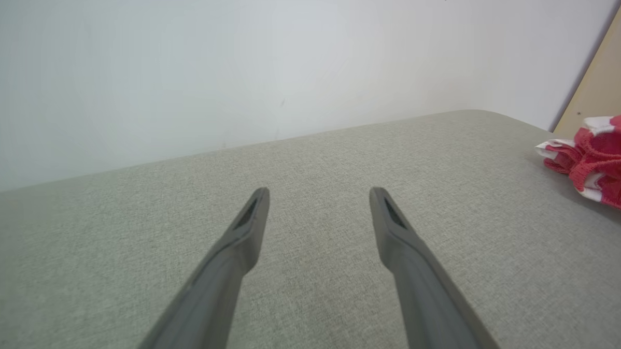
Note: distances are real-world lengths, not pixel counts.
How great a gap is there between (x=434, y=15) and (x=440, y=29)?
3.3 centimetres

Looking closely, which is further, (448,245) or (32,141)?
(32,141)

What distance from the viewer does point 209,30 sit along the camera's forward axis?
0.343m

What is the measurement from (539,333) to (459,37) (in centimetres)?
54.6

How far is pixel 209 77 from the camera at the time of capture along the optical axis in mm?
372

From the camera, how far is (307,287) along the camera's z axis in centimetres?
15.7

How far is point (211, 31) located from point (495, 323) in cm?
42.8

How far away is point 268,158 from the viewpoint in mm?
301

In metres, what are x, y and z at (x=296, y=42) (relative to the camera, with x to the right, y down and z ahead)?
(-0.022, -0.207, 0.393)

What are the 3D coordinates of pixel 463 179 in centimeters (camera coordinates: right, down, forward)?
(17.1, 0.6, 28.0)

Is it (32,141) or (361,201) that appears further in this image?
(32,141)

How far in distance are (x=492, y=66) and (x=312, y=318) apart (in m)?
0.686

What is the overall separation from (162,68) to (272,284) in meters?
0.337

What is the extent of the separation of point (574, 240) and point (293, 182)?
0.854 ft

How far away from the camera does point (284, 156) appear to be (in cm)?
31.0

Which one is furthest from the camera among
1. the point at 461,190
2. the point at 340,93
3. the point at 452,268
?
the point at 340,93

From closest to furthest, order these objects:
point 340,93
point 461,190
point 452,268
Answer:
point 452,268
point 461,190
point 340,93

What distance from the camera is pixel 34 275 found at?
15.0 cm

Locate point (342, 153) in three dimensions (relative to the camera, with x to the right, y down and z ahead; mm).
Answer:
(42, -28, 326)

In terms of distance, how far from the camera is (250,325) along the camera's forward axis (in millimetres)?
136

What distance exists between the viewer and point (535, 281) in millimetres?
175

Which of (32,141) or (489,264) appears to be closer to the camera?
(489,264)

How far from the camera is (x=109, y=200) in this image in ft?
0.711
